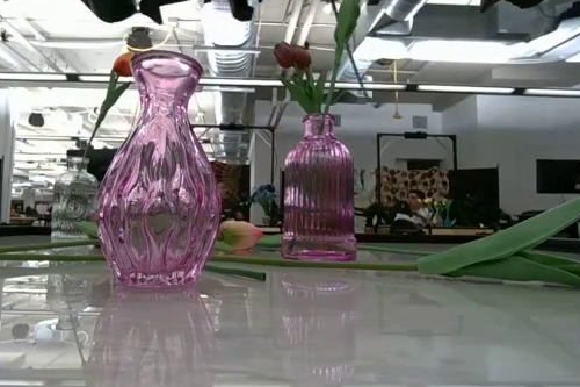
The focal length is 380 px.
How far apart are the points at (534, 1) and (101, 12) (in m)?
0.493
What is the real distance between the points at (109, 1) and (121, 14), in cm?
3.1
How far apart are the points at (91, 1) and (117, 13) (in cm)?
3.0
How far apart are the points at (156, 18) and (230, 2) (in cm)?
13.8
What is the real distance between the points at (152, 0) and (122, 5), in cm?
3.6
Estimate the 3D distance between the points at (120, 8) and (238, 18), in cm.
17.6
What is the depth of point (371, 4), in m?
0.530
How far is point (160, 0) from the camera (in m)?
0.448
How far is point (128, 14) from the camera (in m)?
0.462
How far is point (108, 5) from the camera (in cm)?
42.9
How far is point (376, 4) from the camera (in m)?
0.528
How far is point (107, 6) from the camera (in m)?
0.430
